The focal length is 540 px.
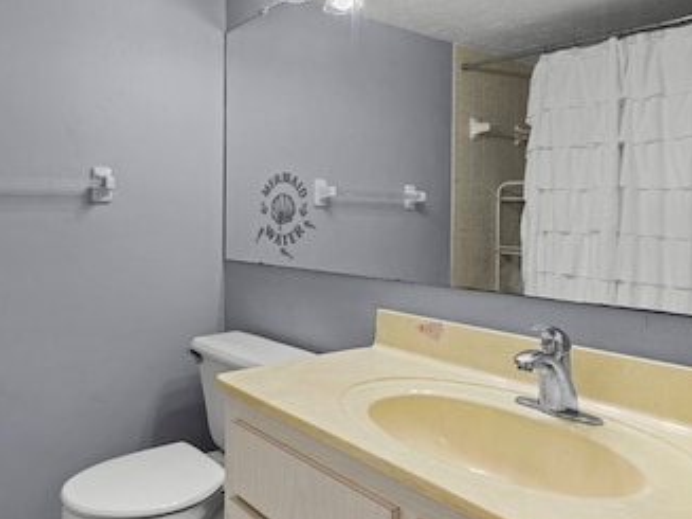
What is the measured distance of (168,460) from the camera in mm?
1653

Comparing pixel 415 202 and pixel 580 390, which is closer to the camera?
pixel 580 390

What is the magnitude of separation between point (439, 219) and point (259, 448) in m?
0.76

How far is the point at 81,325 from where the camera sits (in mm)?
1761

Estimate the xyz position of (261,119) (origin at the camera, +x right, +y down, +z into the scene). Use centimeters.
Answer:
(-33, -53, 201)

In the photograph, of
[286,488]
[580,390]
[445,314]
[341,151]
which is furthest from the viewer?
[341,151]

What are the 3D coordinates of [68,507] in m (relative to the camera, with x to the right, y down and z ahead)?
(-0.74, 0.67, 1.35)

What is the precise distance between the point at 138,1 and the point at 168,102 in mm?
385

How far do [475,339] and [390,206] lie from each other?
463 mm

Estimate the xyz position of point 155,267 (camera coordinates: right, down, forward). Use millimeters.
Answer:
(-726, 32, 1946)

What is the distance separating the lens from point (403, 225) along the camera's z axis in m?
1.61

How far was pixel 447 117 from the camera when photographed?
1.46 metres

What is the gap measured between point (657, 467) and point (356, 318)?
2.93 feet

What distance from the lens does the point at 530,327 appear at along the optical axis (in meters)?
1.36

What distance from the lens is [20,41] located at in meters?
1.55

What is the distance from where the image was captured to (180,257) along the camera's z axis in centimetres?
202

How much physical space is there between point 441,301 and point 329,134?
2.22 feet

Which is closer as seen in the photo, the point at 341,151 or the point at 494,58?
the point at 494,58

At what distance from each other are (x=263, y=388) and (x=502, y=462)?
19.1 inches

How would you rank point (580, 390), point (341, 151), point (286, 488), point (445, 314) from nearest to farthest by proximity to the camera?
1. point (286, 488)
2. point (580, 390)
3. point (445, 314)
4. point (341, 151)

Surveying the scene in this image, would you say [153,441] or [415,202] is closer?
[415,202]

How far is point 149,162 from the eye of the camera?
189cm

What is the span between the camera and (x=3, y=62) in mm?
1514
